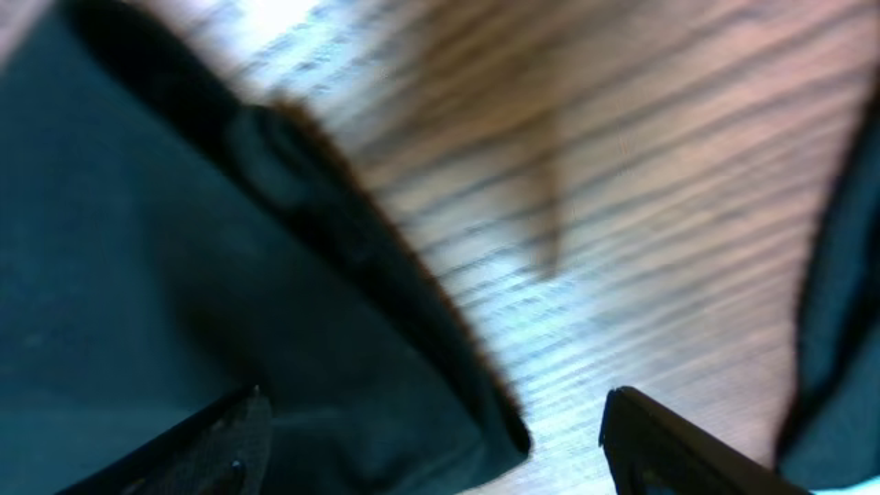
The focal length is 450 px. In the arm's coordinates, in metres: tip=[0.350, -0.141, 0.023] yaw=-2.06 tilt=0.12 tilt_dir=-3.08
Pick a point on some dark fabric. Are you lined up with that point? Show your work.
Dark fabric: at (209, 274)
Going straight down, the gripper lands at: (429, 325)
Offset right in the picture ≈ -0.054 m
Offset up in the picture ≈ 0.018 m
Picture right, in the arm's axes = (cos(yaw), sin(yaw)) = (cos(-2.06), sin(-2.06)) = (-0.470, -0.883)
Picture up, in the arm's axes = (-sin(yaw), cos(yaw)) = (0.883, -0.470)
Move = offset right × picture right + offset up × picture up = -0.054 × (-0.470, -0.883) + 0.018 × (0.883, -0.470) = (0.041, 0.039) m
Target = tip + move = (0.350, -0.141) + (0.041, 0.039) = (0.391, -0.102) m
Distance to move = √(0.041² + 0.039²) = 0.057 m
Lined up (within 0.02 m)? 0.057 ≥ 0.02, so no
